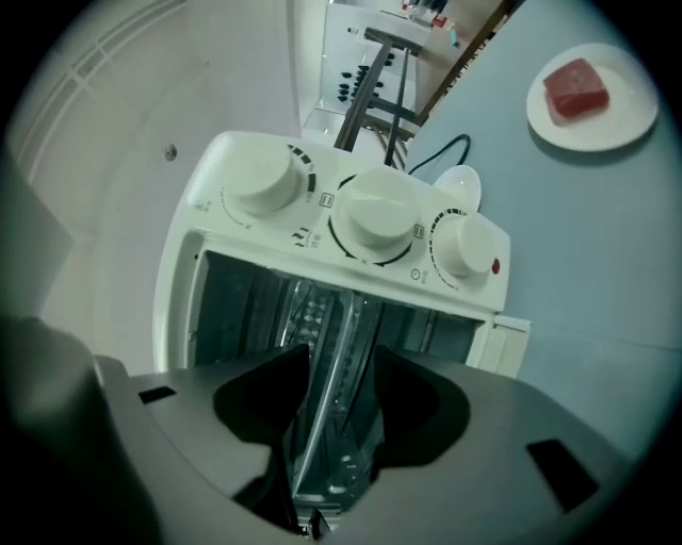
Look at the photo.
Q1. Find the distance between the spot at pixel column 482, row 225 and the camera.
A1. approx. 7.8 cm

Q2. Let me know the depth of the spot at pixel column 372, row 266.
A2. approx. 8.2 cm

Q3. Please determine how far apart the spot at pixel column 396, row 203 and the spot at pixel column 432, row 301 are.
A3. approx. 6.2 cm

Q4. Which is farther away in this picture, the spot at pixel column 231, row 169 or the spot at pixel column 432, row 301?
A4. the spot at pixel column 432, row 301

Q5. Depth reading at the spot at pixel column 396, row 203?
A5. approx. 7.4 cm

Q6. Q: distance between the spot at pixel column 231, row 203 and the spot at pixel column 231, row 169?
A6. approx. 1.8 cm

